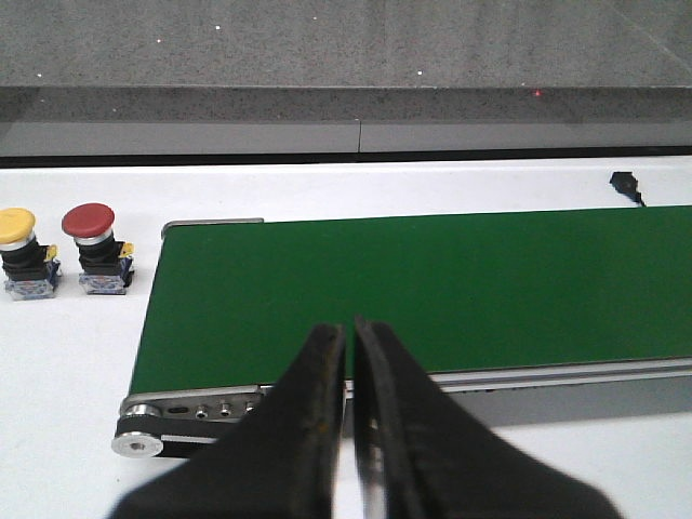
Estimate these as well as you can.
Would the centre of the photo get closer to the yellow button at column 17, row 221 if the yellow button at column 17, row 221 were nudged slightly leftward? No
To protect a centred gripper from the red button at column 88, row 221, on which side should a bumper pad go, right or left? Left
